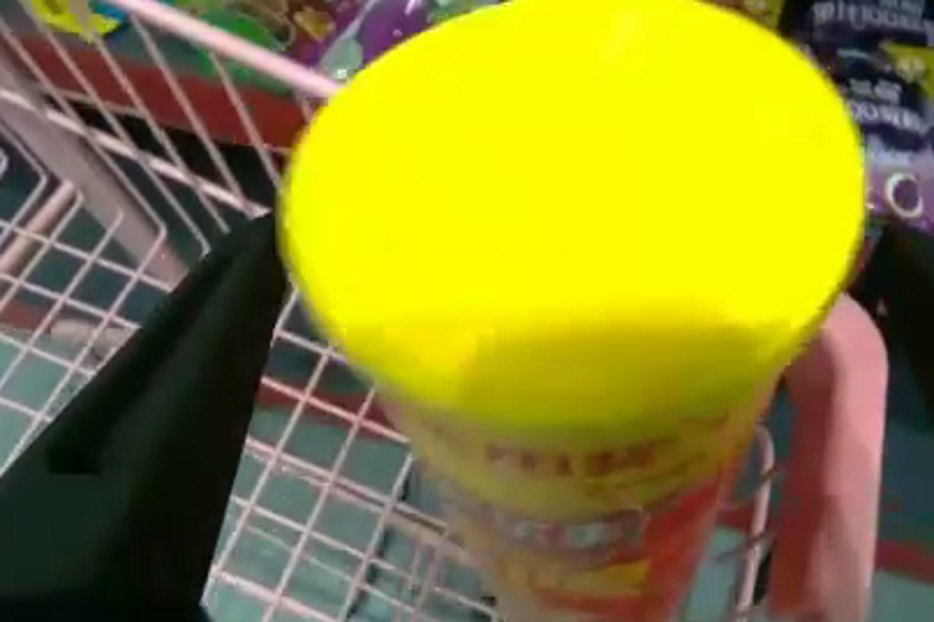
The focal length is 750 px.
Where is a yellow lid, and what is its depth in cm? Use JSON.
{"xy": [574, 193], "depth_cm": 9.0}
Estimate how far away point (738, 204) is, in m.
0.087
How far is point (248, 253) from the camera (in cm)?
11.3
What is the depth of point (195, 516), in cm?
9.1
